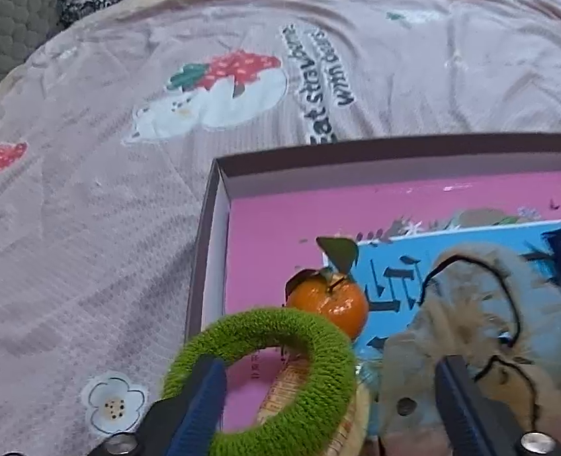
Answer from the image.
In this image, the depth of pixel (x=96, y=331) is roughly 21.1 cm.
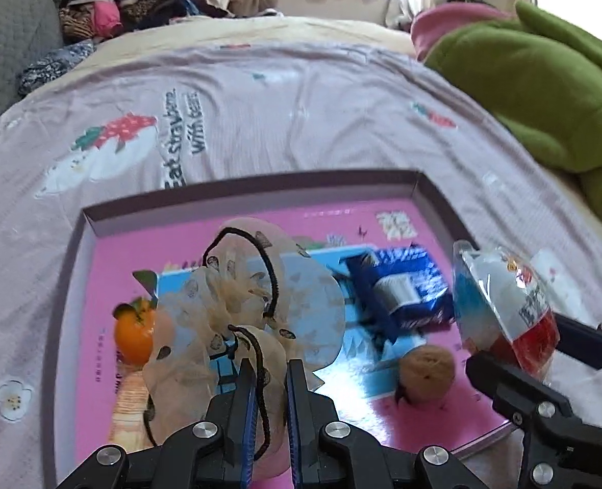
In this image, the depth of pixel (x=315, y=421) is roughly 8.0 cm.
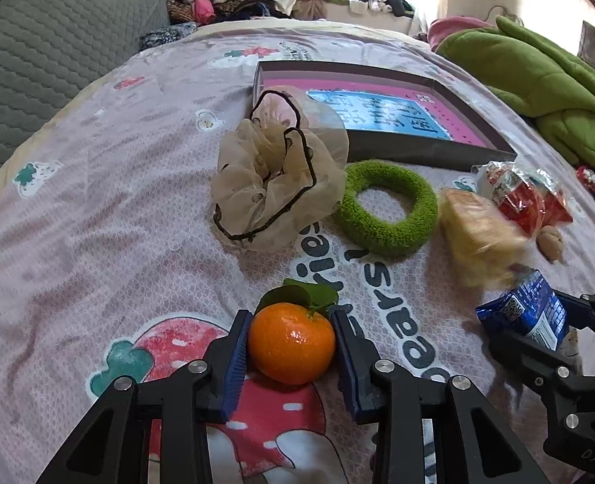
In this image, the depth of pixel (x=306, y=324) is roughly 9.8 cm.
